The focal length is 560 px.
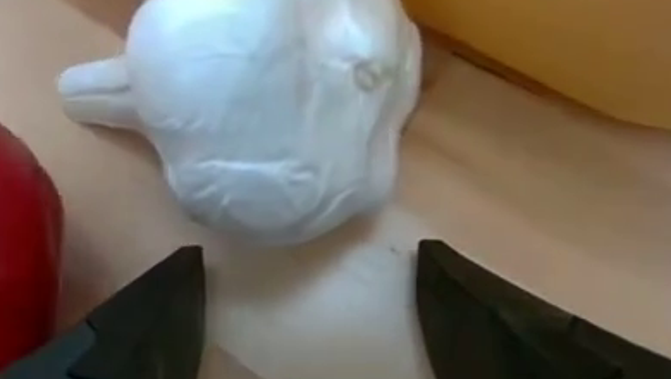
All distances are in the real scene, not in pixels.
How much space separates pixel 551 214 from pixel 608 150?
0.017m

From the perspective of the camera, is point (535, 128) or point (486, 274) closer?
point (486, 274)

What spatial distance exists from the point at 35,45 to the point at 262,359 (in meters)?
0.085

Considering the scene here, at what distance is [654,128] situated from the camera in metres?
0.114

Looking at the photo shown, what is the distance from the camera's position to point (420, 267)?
10.6 centimetres

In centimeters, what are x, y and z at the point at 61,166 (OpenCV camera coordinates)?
(-5.6, -0.5, 10.8)

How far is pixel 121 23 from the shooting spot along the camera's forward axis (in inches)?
4.69

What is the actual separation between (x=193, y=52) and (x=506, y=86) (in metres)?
0.065

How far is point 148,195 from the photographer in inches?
4.20

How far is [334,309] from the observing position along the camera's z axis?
0.103 m

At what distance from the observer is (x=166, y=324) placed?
7.5 cm

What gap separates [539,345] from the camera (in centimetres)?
7.2

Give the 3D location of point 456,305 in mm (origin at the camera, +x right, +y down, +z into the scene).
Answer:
(18, 18, 90)

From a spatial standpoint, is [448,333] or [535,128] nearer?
[448,333]

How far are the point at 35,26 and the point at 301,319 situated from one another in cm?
8.9

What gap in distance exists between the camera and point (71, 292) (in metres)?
0.103

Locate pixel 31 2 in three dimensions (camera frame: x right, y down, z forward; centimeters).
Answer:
(-7.1, -4.4, 12.0)

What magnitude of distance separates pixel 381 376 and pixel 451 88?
57mm

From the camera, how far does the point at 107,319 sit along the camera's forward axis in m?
0.070

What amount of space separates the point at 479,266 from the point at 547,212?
2.1cm
